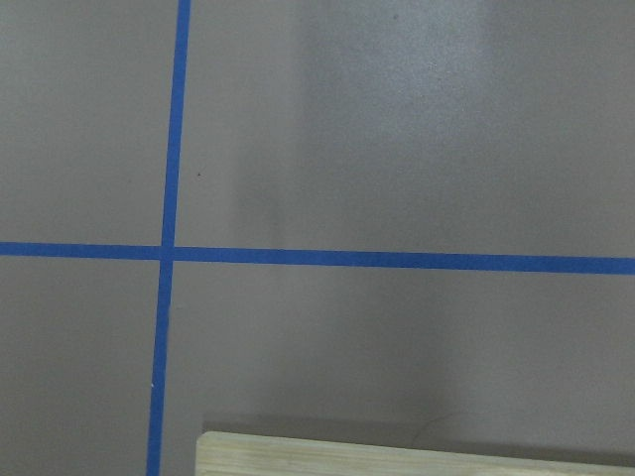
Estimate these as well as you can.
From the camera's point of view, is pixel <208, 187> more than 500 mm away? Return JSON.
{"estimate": false}
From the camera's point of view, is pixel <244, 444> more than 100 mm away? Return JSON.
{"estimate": true}
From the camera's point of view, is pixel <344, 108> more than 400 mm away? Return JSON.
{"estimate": false}
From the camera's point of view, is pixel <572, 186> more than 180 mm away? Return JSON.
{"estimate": true}
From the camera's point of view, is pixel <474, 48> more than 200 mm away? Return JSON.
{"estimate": true}
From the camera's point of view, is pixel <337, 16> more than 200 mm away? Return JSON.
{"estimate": true}
